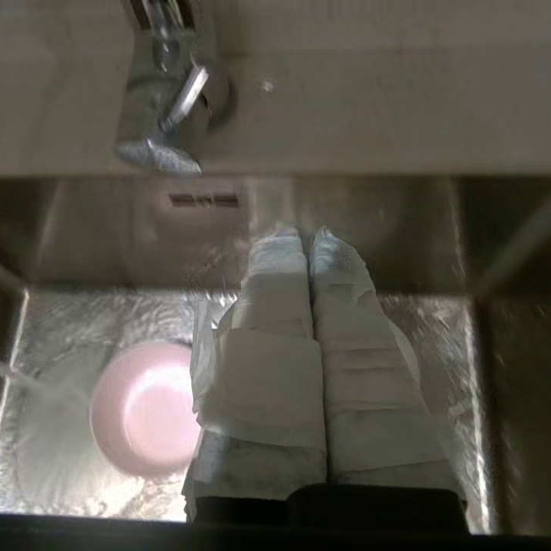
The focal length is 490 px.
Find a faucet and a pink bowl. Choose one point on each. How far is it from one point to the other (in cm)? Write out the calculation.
Faucet: at (168, 91), depth: about 26.2 cm
Pink bowl: at (138, 418), depth: about 47.0 cm
Difference in the image plane: about 24.2 cm
Depth difference = 47.0 - 26.2 = 20.8 cm
Distance = sqrt(difference in the image plane^2 + depth difference^2) = sqrt(24.2^2 + 20.8^2) = 31.9 cm
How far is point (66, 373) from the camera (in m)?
0.511
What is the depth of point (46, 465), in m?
0.485
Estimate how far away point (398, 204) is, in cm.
35.2
